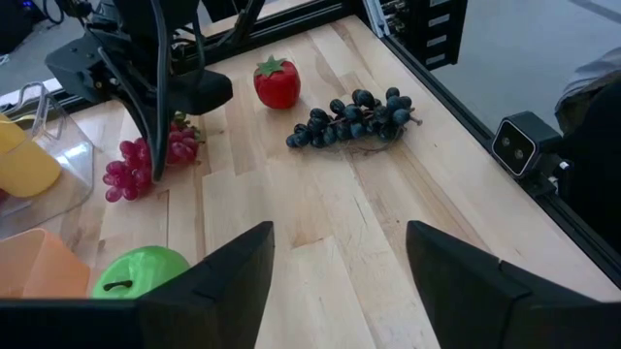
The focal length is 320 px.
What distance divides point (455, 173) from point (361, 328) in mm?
183

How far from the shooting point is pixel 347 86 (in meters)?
0.458

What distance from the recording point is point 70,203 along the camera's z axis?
1.370 feet

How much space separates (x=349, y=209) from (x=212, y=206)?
0.526 ft

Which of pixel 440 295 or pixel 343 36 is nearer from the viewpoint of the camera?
pixel 440 295

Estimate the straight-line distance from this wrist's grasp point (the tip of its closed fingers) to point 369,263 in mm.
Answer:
190

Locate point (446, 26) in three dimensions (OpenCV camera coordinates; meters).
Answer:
(0.281, -0.317, 0.656)

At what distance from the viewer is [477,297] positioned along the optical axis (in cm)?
6.9

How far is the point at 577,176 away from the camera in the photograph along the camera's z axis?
0.287 metres

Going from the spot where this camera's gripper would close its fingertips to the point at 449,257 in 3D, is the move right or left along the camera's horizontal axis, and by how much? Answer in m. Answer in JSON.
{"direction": "right", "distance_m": 0.024}

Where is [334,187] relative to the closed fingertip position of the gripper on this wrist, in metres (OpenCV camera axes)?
(0.013, -0.008, 0.238)

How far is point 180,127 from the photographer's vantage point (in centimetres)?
42.9

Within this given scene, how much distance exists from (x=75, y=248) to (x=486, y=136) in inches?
19.44

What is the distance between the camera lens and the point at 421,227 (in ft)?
0.327

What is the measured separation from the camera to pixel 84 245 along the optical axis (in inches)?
14.52

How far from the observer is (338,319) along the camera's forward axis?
26.1 centimetres

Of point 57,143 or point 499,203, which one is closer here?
point 499,203

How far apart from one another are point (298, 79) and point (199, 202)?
20.7 centimetres

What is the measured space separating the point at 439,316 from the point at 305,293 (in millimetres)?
210

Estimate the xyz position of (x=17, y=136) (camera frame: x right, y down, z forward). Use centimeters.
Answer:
(-38.4, -5.3, 40.4)

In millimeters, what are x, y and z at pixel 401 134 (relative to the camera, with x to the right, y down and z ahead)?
(105, -51, 373)

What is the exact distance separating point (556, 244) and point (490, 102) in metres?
1.579

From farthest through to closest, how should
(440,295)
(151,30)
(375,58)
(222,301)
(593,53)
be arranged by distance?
(593,53) > (375,58) > (151,30) > (440,295) > (222,301)

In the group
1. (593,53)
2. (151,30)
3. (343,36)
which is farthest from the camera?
(593,53)

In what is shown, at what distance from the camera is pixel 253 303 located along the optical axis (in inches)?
3.22

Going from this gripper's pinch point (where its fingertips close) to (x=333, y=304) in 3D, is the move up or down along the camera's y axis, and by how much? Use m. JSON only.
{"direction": "down", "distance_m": 0.091}

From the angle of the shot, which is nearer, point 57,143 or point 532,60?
point 57,143
